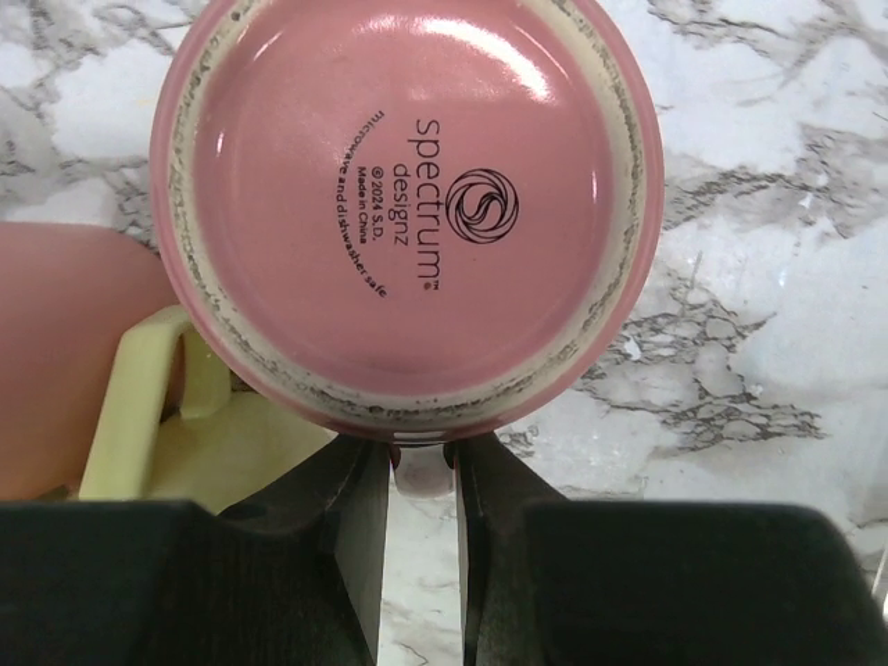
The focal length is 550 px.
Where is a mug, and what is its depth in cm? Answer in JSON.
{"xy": [408, 193], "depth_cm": 9.6}
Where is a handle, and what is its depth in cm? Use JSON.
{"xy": [118, 465], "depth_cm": 12.8}
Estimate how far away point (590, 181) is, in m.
0.100
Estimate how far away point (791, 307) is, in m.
0.213
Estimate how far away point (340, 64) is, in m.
0.094
